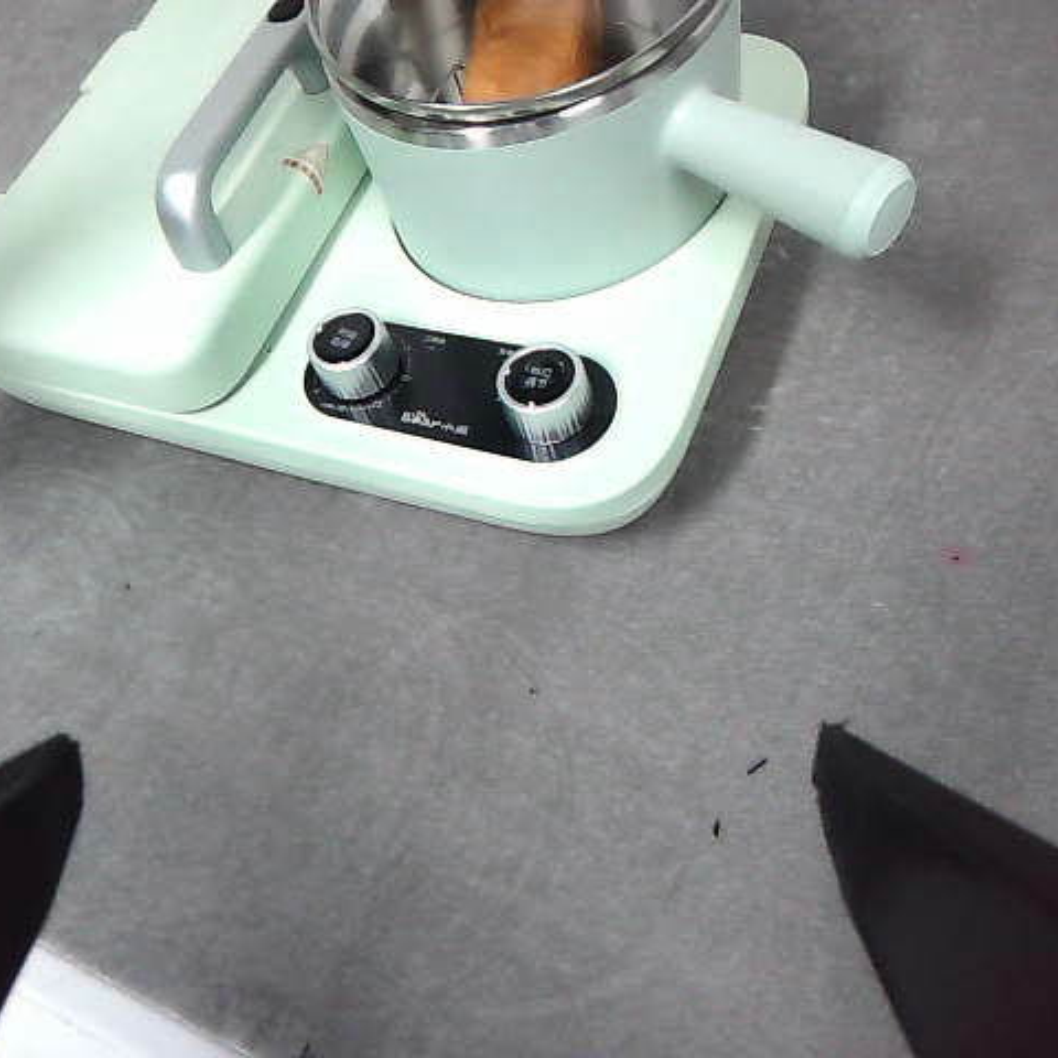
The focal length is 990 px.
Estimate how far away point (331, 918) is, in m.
0.36
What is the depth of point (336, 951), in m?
0.35
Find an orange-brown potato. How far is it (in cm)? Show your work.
Location: (534, 45)
Endpoints: (472, 50), (600, 50)
Span in the image = 600 − 472 = 128 px
Real span ≈ 4.8 cm
Distance = focal length × real span ÷ span in the image = 990 × 4.8 ÷ 128 = 37.1 cm
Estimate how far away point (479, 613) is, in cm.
40.7
